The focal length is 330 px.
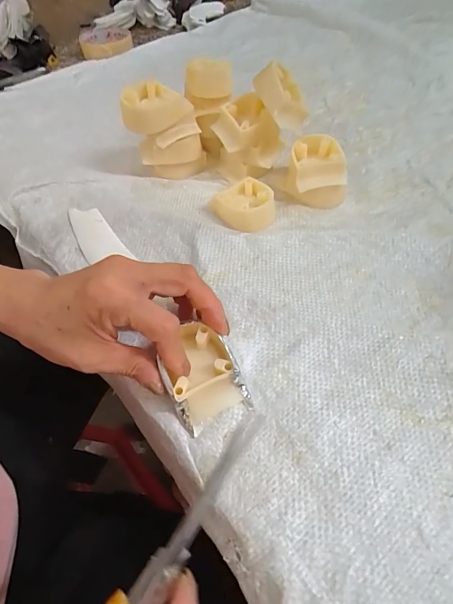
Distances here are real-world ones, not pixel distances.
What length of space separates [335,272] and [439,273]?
0.275 ft

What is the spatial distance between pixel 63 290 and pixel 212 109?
0.822 feet

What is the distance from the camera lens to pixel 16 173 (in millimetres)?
341

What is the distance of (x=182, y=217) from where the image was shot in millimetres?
306

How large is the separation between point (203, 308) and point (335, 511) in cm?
13.5

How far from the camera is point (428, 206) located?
306 millimetres

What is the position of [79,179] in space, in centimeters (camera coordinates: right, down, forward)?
(-15.2, -12.7, 33.8)

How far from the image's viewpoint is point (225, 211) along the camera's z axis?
30.5 centimetres

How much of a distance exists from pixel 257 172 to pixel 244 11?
20.69 inches

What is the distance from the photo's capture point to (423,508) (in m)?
0.18

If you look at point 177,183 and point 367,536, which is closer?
point 367,536

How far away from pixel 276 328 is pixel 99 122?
0.36m

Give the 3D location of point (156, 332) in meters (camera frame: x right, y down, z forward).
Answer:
(-0.039, 0.017, 0.184)

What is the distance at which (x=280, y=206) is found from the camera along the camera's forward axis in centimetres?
32.5

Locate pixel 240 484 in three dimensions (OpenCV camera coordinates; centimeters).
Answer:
(0.8, 10.5, 18.7)

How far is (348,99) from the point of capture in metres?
0.45

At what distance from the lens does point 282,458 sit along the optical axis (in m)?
0.19

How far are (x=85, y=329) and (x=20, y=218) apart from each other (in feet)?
0.69

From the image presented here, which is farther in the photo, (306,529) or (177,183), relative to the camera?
(177,183)

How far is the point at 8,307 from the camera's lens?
0.19 m

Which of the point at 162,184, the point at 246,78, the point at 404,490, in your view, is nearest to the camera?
the point at 404,490

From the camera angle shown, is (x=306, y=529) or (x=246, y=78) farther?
(x=246, y=78)

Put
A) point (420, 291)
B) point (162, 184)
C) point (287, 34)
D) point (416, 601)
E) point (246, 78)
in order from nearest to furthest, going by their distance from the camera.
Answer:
point (416, 601)
point (420, 291)
point (162, 184)
point (246, 78)
point (287, 34)
